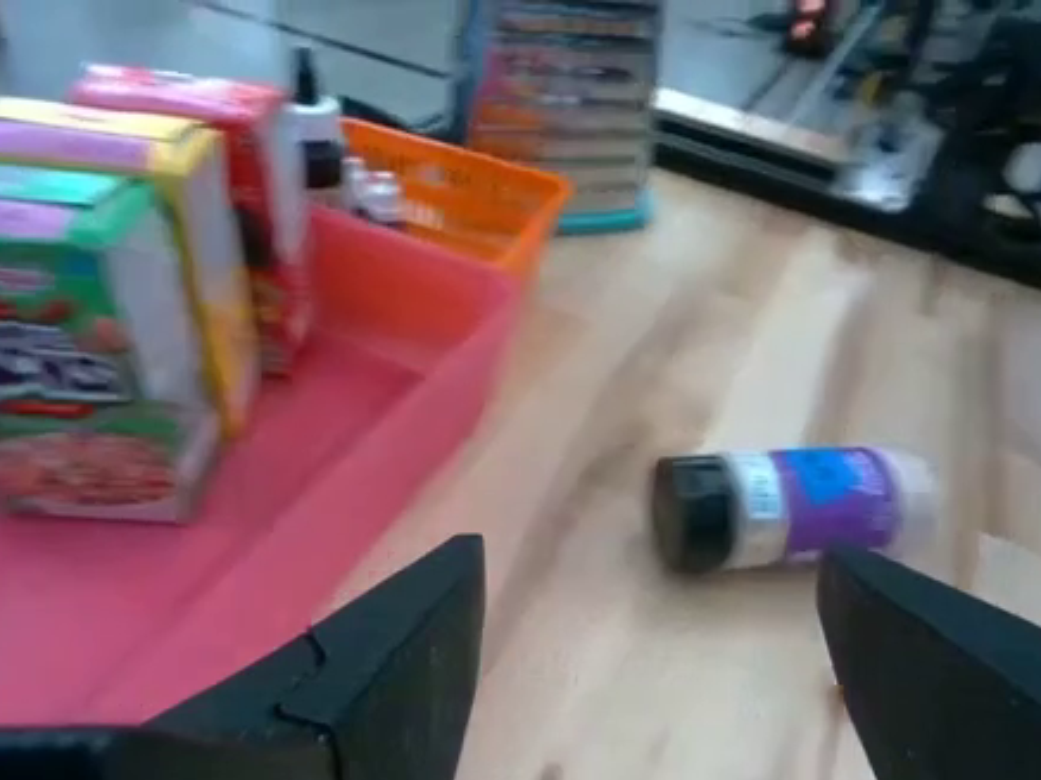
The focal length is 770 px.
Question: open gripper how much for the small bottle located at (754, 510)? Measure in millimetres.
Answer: Approx. 43 mm

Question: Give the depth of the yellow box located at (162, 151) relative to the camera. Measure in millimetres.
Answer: Approx. 251 mm

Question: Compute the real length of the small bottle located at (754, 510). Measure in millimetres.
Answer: Approx. 115 mm

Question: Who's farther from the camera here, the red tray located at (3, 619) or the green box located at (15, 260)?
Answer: The red tray

